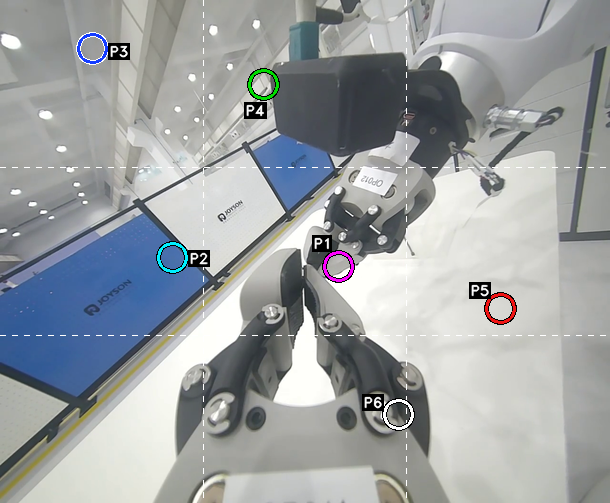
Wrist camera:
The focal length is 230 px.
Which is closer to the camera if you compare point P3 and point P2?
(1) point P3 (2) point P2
(2)
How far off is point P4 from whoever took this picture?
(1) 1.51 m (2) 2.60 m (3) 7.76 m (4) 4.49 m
(4)
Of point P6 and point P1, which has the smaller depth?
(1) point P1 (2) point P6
(2)
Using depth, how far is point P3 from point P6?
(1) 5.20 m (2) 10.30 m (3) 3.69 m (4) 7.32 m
(1)
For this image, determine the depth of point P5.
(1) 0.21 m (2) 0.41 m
(1)
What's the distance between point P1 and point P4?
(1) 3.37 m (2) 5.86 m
(2)
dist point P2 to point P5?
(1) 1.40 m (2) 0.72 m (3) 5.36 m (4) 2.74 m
(4)
